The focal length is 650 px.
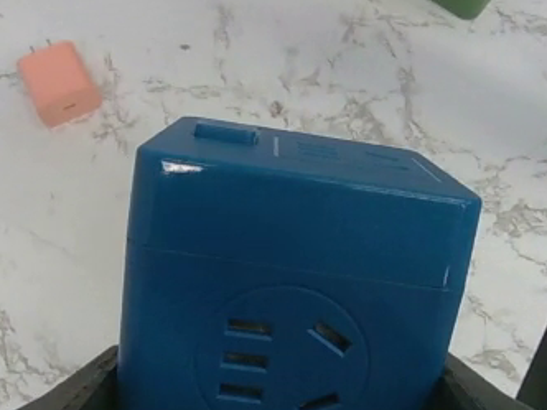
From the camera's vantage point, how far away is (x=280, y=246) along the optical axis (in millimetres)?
108

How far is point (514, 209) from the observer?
17.10 inches

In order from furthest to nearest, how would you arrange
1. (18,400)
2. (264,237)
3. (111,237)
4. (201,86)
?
(201,86) > (111,237) > (18,400) > (264,237)

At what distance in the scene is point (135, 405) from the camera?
11.6cm

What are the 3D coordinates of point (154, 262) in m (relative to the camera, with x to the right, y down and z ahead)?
(-0.020, 0.010, 0.109)

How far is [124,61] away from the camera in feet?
1.569

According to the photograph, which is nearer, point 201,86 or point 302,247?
point 302,247

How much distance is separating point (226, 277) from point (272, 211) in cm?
1.4

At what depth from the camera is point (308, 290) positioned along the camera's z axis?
110mm

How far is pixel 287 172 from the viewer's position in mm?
107

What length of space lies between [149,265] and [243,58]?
389 mm

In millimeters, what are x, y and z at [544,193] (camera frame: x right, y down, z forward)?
(185, -7, 440)

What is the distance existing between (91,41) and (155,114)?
0.079m

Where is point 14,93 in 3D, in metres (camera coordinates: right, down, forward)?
(-0.182, -0.078, 0.466)

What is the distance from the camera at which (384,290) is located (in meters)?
0.110

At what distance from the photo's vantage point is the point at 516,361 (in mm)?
392

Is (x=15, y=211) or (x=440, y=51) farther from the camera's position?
(x=440, y=51)

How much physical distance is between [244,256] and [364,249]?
0.020 m

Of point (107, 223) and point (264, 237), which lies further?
point (107, 223)

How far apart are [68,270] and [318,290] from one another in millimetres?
334

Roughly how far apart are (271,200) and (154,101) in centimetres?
37.5

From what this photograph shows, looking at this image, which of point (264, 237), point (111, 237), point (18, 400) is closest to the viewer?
point (264, 237)

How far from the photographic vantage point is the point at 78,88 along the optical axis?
43.7cm
